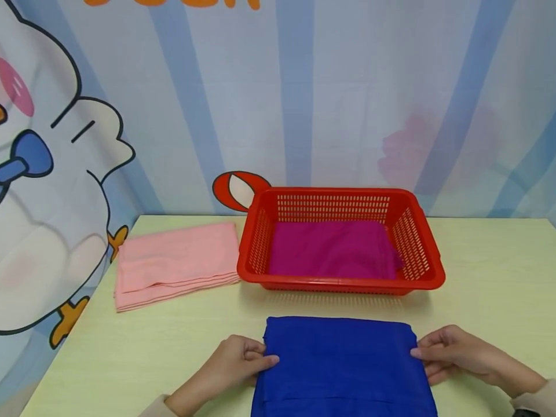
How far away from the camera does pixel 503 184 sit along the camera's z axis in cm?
64.1

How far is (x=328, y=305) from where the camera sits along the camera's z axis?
0.569m

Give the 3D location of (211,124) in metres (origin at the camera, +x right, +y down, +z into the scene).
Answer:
(-0.128, -0.177, 0.577)

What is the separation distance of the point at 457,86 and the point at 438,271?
337 millimetres

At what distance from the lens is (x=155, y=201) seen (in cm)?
73.9

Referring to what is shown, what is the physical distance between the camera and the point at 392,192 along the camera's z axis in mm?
643

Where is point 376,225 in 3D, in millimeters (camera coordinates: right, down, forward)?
(218, 42, 660)

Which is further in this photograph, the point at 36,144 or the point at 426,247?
the point at 426,247

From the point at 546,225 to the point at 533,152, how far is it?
227 millimetres

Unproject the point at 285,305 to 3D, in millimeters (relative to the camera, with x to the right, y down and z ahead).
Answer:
(14, 205, 571)

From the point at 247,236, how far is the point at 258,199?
0.114 metres

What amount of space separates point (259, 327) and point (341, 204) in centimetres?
34.7

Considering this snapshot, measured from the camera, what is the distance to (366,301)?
0.572m

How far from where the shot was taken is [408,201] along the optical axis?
62.3 cm

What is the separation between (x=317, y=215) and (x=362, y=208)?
0.109 m

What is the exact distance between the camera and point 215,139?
1.976 ft

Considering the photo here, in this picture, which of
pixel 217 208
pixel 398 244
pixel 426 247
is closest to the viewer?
pixel 426 247

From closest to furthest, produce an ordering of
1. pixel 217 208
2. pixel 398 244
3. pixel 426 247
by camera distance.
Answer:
pixel 426 247 → pixel 398 244 → pixel 217 208

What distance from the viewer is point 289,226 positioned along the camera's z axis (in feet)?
2.232

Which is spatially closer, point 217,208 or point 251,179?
point 251,179

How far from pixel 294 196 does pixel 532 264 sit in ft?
1.665

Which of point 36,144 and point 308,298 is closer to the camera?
point 36,144

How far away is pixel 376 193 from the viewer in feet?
2.156
